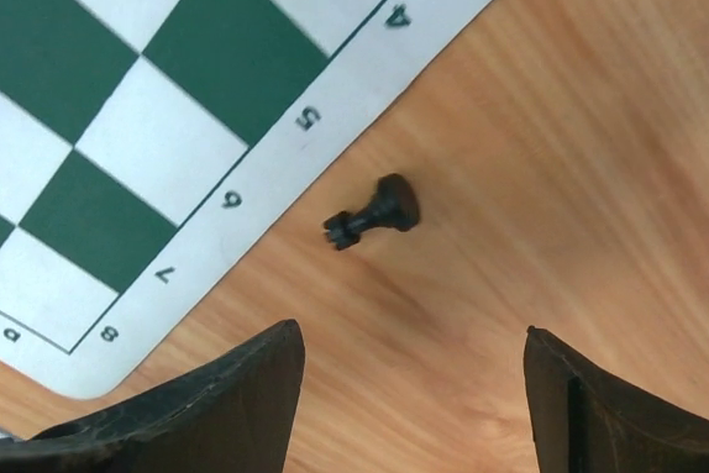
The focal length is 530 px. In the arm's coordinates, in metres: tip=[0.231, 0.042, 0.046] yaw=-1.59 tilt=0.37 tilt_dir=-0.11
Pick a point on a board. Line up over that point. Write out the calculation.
Board: at (141, 108)
Where the gripper would land: (411, 276)
Error right in the image ≈ -0.075 m
Error up in the image ≈ 0.058 m
Image right, in the arm's axes = (cos(yaw), sin(yaw)) = (cos(-1.59), sin(-1.59)) = (-0.019, -1.000)
Image up, in the arm's axes = (-sin(yaw), cos(yaw)) = (1.000, -0.019)
Move = error right × image right + error up × image up = -0.075 × (-0.019, -1.000) + 0.058 × (1.000, -0.019) = (0.059, 0.074) m
Goal = tip + move = (0.231, 0.042) + (0.059, 0.074) = (0.290, 0.116) m
Distance to move = √(0.059² + 0.074²) = 0.095 m
Already lined up (within 0.02 m)? 0.095 ≥ 0.02, so no
